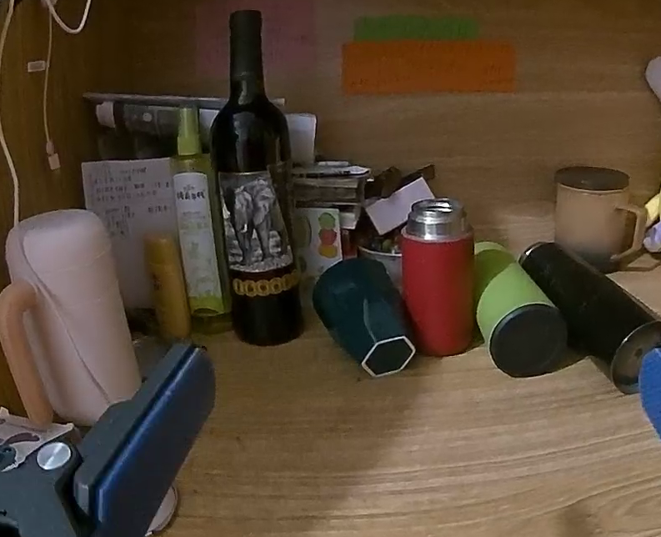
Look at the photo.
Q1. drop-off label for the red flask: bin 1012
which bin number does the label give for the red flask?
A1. bin 1012

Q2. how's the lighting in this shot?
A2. it's rather dim, with soft shadows across the desk.

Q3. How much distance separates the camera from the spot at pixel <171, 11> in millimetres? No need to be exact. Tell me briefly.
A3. Roughly 545 mm.

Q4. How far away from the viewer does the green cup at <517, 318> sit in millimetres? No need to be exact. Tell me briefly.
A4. The green cup at <517, 318> sits about 365 mm away.

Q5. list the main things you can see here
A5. bottles, flasks, cups, a lidded mug, a pink jug, papers

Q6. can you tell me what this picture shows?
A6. a gripper reaches over a wooden desk where a dark bottle, a pale pink jug and several cups and flasks stand or lie around.

